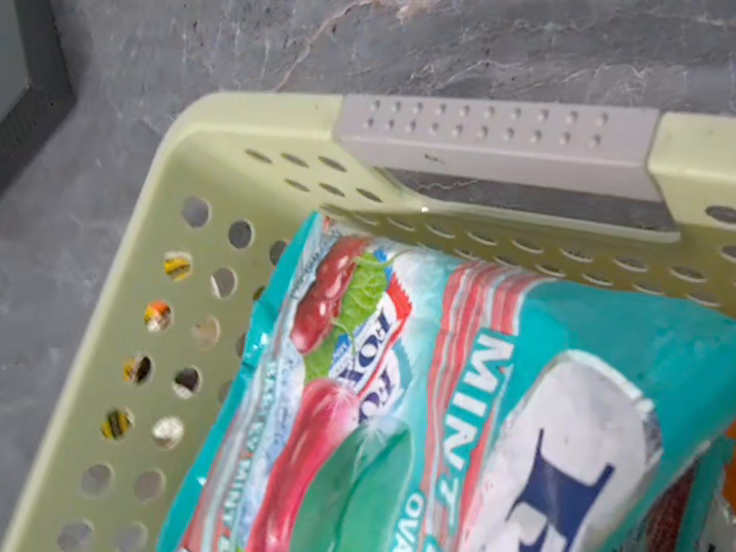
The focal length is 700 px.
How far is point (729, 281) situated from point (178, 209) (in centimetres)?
15.3

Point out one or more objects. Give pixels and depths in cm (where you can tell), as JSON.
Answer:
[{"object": "teal mint bag", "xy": [331, 493], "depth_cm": 14.4}, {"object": "teal candy bag", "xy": [595, 441]}]

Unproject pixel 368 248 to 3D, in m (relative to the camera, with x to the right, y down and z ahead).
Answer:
(0.002, -0.006, 0.163)

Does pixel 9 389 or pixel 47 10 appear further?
pixel 47 10

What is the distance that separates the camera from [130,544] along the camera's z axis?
220mm

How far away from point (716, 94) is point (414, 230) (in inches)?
3.99

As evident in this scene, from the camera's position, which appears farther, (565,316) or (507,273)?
(507,273)

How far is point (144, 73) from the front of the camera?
0.416 metres

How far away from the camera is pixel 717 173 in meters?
0.111

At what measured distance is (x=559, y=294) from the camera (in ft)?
0.390

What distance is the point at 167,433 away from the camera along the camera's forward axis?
0.736 feet

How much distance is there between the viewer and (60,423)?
0.205 meters

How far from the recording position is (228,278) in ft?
0.756

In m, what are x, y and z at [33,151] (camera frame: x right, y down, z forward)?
(-0.187, -0.066, 0.461)

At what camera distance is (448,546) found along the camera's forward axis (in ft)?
0.366

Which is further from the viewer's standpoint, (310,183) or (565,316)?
(310,183)

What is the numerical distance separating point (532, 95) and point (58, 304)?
272 millimetres

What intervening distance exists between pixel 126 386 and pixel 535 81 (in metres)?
0.162
